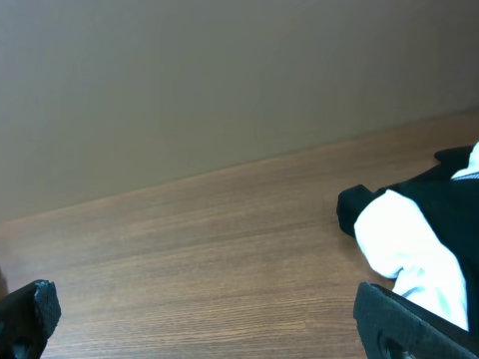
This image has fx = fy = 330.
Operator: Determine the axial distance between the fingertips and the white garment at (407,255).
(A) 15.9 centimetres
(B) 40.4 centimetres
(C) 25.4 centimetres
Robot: (A)
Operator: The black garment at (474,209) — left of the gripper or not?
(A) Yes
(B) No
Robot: (B)
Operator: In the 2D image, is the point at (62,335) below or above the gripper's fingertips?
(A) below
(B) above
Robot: (A)
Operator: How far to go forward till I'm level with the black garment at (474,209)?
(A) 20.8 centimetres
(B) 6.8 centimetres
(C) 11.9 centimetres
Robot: (A)
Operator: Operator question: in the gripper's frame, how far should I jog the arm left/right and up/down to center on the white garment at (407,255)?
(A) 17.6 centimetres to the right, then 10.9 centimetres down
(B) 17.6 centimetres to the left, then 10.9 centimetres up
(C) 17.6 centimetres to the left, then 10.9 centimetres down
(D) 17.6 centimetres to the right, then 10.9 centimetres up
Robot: (A)
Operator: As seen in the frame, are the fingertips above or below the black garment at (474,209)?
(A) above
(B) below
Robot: (B)
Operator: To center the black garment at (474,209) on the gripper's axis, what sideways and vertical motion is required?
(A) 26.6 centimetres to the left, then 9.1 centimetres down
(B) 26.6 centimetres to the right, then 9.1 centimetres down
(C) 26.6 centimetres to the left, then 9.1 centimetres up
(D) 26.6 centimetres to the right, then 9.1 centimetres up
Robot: (B)
